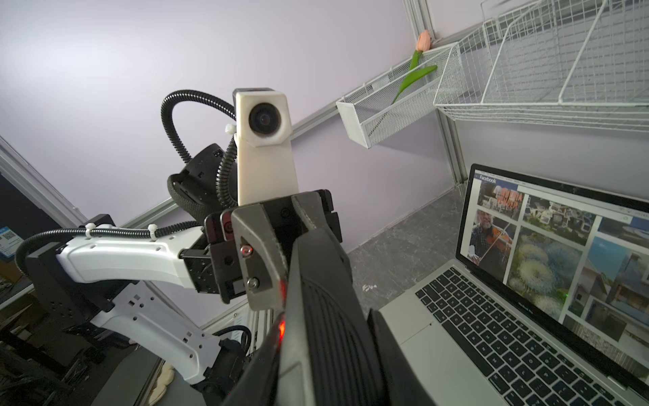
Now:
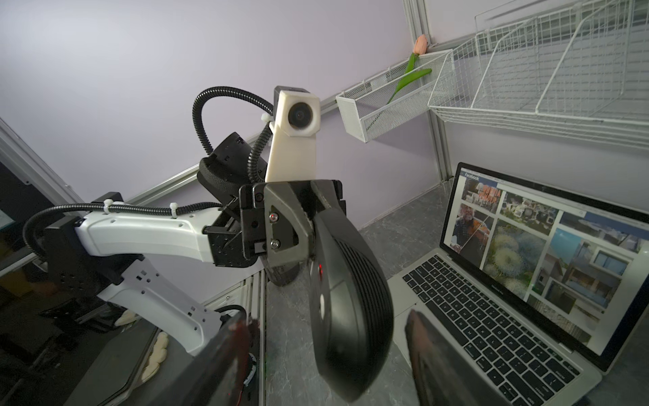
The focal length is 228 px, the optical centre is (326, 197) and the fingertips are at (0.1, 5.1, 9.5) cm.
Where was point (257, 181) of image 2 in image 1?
[228, 204]
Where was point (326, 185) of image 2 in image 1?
[309, 199]
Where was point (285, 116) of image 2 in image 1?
[244, 122]
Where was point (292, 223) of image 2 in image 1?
[264, 260]
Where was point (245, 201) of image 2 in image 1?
[213, 234]
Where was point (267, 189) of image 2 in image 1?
[234, 217]
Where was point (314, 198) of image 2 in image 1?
[296, 217]
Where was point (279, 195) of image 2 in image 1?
[247, 223]
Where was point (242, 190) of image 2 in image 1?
[208, 221]
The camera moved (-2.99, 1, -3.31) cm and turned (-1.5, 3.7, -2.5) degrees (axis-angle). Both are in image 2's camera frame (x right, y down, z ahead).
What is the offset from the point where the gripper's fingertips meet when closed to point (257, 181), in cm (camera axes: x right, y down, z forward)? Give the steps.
Match in image 1: (228, 204)
Lens distortion: small
Corrected for the turn = (228, 204) rotated by (1.5, -3.7, 2.5) degrees = (210, 193)
Parallax in x = 210 - 257 = -47 px
Pixels from centre = 210 - 326 = -116 px
Depth = (focal length * move right - pixels from centre * move ahead) / parallax = (228 * (-2.99) - (-116) * (-3.31)) / (-47) = (-681.72 - 383.96) / (-47) = -1065.68 / (-47) = 22.7 cm
Right of the camera = (x - centre x) * depth / focal length = (257 - 326) * 22.7 / 228 = -6.9 cm
Down from the camera = (y - centre y) * depth / focal length = (181 - 197) * 22.7 / 228 = -1.6 cm
From the fingertips = (right, down, depth) - fingertips = (-6.9, -1.6, 22.7) - (0.1, 5.1, 9.5) = (-7.0, -6.7, 13.2) cm
Would the fingertips close on that exact spot? no
